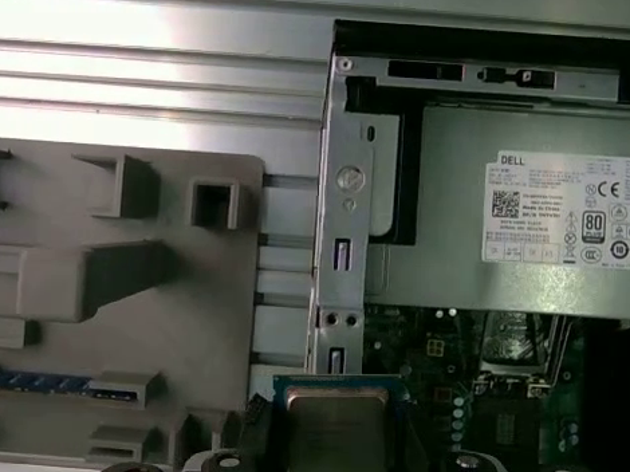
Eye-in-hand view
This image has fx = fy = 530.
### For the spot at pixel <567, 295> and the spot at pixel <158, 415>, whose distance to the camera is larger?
The spot at pixel <158, 415>.

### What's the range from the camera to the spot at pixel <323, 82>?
Approx. 35.7 cm.

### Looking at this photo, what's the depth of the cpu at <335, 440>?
Approx. 15.1 cm.

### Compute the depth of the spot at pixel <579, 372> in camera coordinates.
Approx. 34.5 cm.

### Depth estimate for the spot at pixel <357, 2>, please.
Approx. 35.7 cm.

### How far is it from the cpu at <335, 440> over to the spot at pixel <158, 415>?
Approx. 23.8 cm.

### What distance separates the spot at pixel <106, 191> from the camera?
Approx. 35.0 cm.

